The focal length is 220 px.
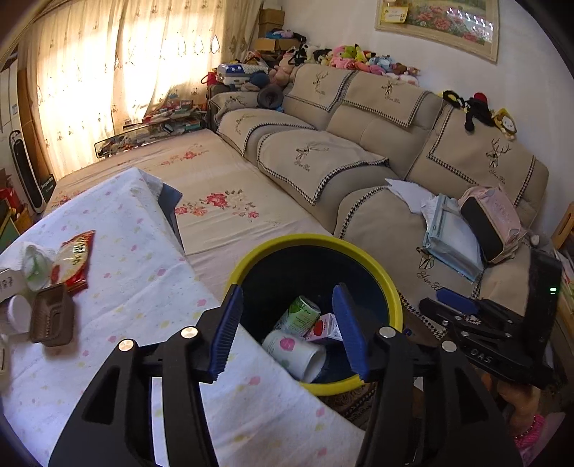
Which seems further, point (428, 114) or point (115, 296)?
point (428, 114)

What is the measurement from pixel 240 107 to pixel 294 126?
2.050 ft

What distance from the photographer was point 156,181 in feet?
1.201

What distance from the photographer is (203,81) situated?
1935 mm

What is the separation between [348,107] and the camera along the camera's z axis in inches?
52.53

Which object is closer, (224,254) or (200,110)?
(224,254)

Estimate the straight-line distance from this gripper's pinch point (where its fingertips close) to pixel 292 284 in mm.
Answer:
255

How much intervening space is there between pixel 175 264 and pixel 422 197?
100.2 centimetres

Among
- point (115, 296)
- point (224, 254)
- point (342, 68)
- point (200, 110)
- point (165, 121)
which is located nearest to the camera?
point (115, 296)

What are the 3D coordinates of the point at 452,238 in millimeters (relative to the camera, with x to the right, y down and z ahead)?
(571, 6, 597)

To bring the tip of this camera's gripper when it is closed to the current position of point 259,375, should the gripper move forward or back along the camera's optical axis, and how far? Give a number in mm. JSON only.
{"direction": "forward", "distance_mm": 24}

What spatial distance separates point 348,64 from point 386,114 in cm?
64.4

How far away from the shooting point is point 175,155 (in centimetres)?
156.6

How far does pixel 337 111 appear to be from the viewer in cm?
140.4

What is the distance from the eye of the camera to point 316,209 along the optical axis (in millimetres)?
1037

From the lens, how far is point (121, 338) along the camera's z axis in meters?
0.149

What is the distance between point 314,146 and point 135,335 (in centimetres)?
113.1

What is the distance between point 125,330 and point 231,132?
1.681 meters

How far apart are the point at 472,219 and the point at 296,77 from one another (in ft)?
5.988

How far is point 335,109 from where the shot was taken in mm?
1420

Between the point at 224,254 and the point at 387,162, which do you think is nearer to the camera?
the point at 224,254

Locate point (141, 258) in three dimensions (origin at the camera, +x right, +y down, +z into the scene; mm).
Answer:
(-166, 25, 215)

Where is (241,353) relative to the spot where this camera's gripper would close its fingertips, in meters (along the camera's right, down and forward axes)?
(-0.037, 0.064, 0.037)

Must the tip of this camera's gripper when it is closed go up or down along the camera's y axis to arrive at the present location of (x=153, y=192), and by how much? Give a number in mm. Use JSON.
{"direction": "up", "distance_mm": 116}

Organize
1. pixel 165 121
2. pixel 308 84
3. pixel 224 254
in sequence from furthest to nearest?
pixel 165 121 > pixel 308 84 > pixel 224 254

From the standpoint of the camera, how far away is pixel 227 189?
1240 mm

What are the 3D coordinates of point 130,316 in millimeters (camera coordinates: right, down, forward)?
(-152, 78, 167)
